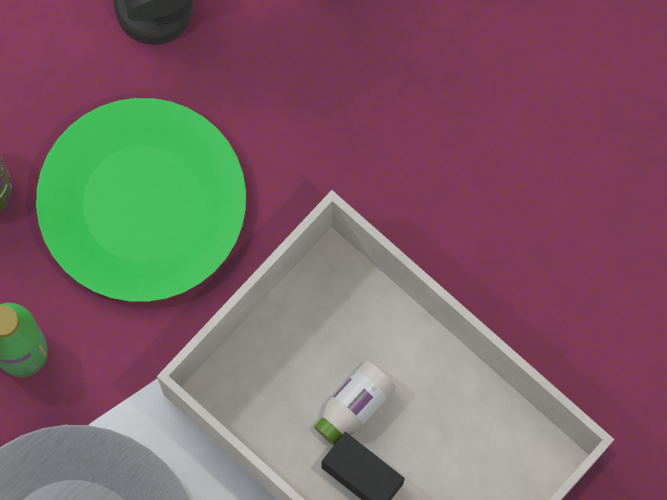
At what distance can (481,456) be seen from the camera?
8.579 ft

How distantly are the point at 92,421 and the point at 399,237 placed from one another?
0.378m

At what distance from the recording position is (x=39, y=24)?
271.8cm

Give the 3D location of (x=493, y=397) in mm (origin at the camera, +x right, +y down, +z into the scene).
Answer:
(167, 155, 2628)

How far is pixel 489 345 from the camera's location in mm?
2544

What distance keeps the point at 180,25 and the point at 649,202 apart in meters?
0.535

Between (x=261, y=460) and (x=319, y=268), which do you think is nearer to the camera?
(x=261, y=460)

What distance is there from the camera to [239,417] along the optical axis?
8.601ft

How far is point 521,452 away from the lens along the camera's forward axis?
8.583 feet

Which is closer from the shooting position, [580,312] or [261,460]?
[261,460]

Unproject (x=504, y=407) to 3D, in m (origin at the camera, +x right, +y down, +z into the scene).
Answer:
(0.179, 0.164, 2.626)

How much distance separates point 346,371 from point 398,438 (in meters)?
0.089

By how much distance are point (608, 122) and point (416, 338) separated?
315 millimetres

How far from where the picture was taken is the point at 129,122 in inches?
105.53

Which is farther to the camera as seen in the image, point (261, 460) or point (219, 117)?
point (219, 117)

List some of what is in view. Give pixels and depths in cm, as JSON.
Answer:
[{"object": "bottle", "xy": [354, 402], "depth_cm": 258.3}, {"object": "box", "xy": [361, 470], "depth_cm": 255.5}]

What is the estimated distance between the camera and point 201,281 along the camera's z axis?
263.3 cm

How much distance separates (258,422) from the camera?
2621 mm
